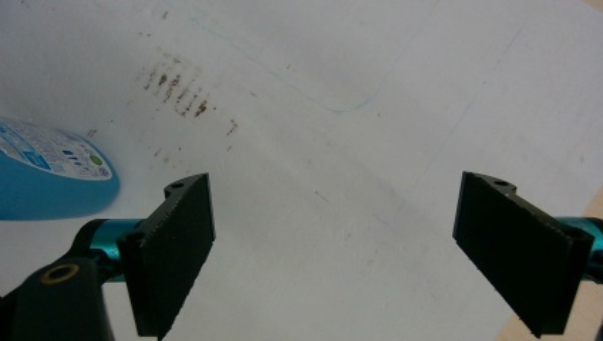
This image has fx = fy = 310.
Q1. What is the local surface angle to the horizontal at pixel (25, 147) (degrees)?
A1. 86 deg

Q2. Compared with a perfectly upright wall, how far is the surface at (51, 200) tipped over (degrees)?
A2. 1 deg

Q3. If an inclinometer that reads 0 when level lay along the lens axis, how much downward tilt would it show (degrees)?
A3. 85 deg

